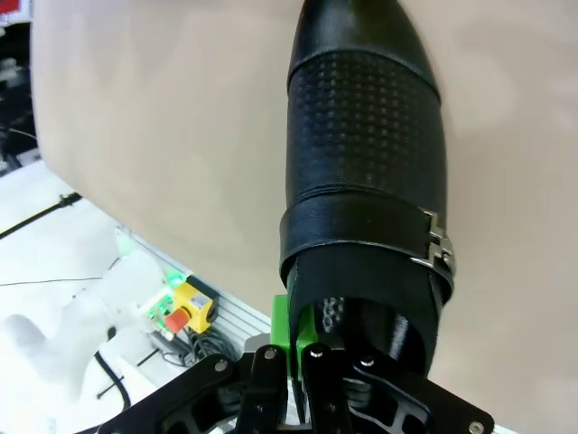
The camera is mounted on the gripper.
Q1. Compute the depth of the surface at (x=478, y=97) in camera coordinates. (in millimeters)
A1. 159 millimeters, roughly.

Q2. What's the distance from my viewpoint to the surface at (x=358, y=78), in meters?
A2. Its depth is about 0.14 meters.

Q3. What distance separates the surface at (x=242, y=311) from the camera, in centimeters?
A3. Depth: 60 centimeters.

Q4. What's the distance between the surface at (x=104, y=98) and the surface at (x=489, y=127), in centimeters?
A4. roughly 39 centimeters

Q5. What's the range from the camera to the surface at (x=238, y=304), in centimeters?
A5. Looks like 60 centimeters.

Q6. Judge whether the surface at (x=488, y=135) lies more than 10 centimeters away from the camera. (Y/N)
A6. Y

